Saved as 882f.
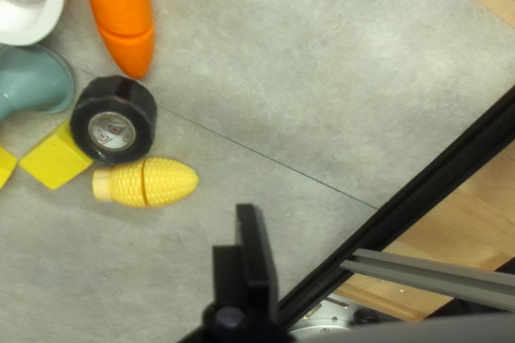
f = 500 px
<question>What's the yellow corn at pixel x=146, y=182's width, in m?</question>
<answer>The yellow corn at pixel x=146, y=182 is roughly 0.036 m across.</answer>
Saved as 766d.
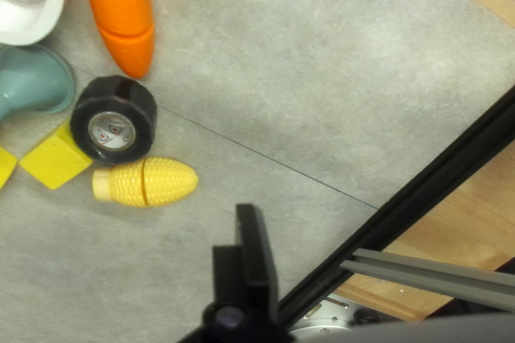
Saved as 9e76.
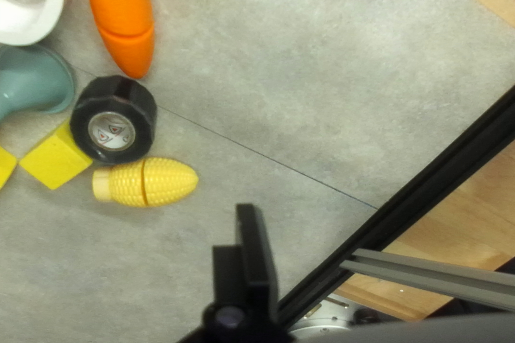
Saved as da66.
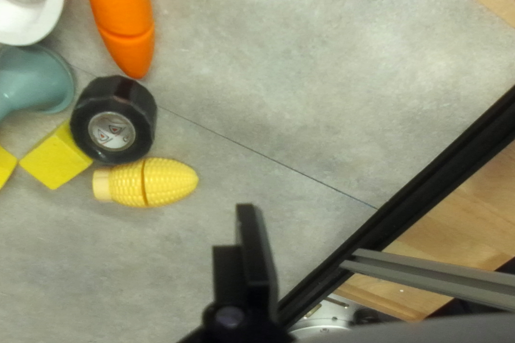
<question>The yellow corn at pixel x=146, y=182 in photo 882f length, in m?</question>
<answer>Measured along its longest side, the yellow corn at pixel x=146, y=182 in photo 882f is about 0.079 m.</answer>
